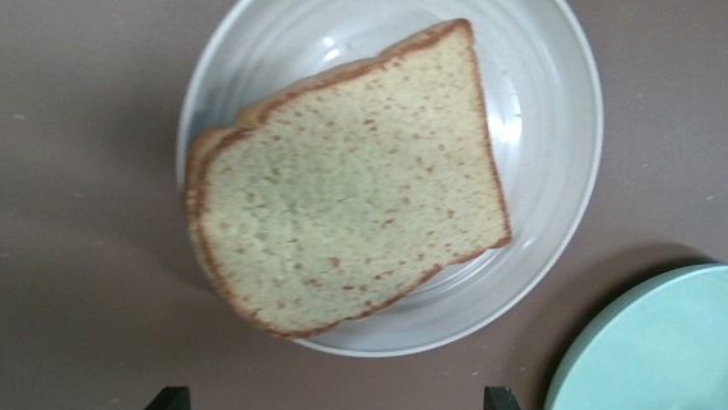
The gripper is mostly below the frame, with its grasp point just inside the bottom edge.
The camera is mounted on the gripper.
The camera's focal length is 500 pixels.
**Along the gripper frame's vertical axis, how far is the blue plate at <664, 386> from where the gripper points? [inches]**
Move 3.5 in down.

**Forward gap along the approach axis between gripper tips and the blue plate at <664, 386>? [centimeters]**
Roughly 20.0 cm ahead of the tips.

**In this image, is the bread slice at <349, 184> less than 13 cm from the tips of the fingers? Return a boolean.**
true

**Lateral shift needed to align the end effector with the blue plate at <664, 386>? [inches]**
Maybe 9.1 in right.

